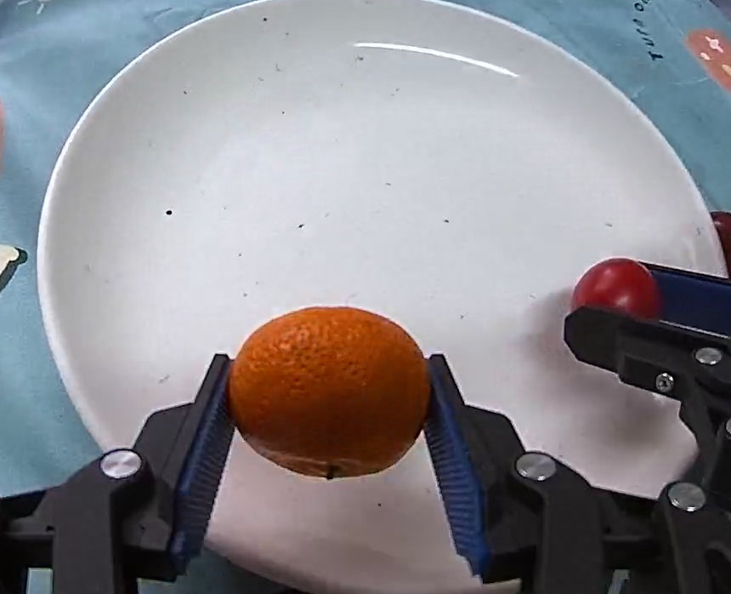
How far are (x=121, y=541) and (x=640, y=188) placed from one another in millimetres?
232

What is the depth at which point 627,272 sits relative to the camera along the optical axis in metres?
0.15

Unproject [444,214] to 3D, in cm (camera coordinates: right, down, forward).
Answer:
(3.1, -3.2, 20.3)

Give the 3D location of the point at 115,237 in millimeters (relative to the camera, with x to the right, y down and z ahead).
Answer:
(-86, -19, 164)

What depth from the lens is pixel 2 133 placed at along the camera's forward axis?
18.7 centimetres

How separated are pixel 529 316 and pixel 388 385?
0.315ft

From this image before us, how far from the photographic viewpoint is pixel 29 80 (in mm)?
203

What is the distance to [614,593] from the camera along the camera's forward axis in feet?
0.46

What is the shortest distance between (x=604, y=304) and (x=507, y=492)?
9.0 cm

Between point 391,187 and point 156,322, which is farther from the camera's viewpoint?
point 391,187

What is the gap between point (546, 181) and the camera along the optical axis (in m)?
0.22

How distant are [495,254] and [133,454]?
15.3 cm

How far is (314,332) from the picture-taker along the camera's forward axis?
10.7cm

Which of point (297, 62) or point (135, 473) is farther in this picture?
point (297, 62)

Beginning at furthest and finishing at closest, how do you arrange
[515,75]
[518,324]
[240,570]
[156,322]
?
[515,75] > [518,324] > [156,322] > [240,570]

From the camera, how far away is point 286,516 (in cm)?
13.0

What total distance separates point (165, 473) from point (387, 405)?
0.154ft

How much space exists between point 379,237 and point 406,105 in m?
0.08

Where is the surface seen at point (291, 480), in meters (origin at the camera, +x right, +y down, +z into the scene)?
(-0.020, 0.053, 0.142)

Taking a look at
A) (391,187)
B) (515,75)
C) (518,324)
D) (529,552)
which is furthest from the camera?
(515,75)

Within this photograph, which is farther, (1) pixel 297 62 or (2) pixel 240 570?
(1) pixel 297 62

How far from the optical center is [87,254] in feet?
0.50

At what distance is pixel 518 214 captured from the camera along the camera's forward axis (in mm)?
208
